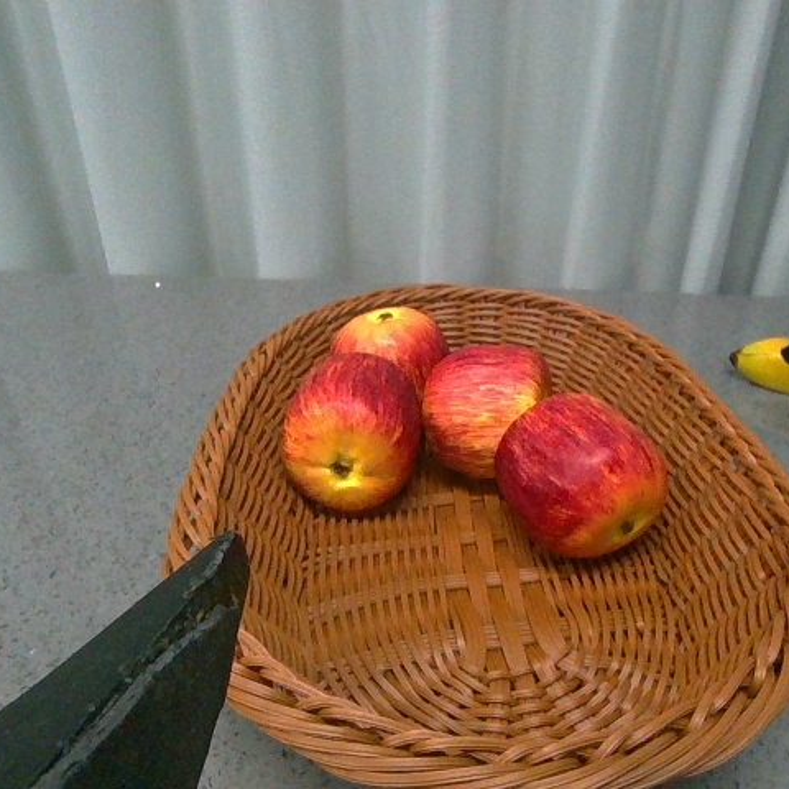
Q: Measure how far the apples at (577, 470) is from the gripper's fingertips.
A: From the end effector fingertips to the apples at (577, 470) it is 168 millimeters.
Q: In the left-right direction, how far is the basket at (470, 748) from the fingers?
A: The lateral shift required before the jaws line up with the basket at (470, 748) is 5 millimeters left.
Q: Compute the distance along the gripper's forward axis from the finger tips to the basket at (470, 748).
A: The forward distance from the fingertips along the gripper's axis to the basket at (470, 748) is 16 millimeters.
